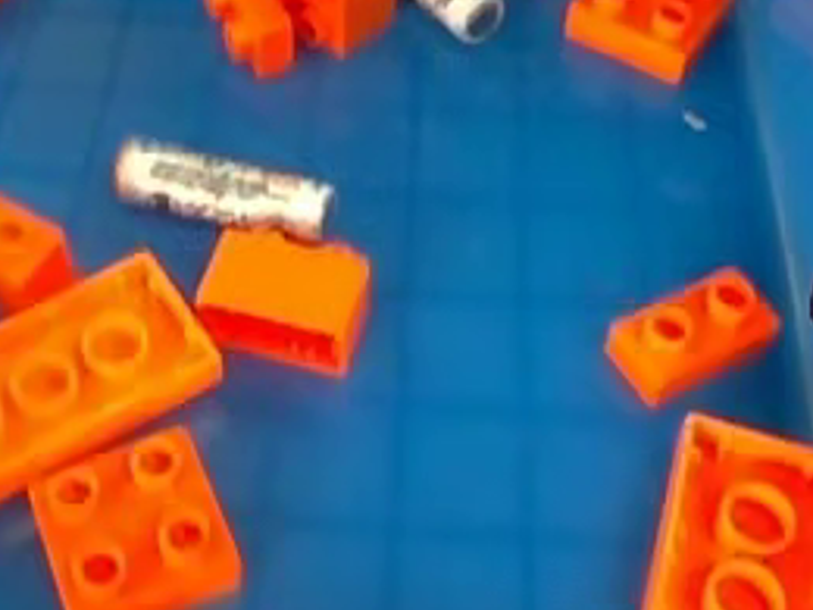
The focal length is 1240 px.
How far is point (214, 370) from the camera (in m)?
0.233
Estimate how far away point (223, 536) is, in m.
0.212
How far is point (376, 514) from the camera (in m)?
0.222
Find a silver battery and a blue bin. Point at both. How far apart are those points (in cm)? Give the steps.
Silver battery: pixel (217, 189), depth ≈ 25.7 cm
Blue bin: pixel (442, 508), depth ≈ 22.2 cm
Difference across the image ≈ 7.2 cm
Depth difference = 25.7 - 22.2 = 3.5 cm
Straight-line distance = √(difference across the image² + depth difference²) = √(7.2² + 3.5²) = 8.0 cm
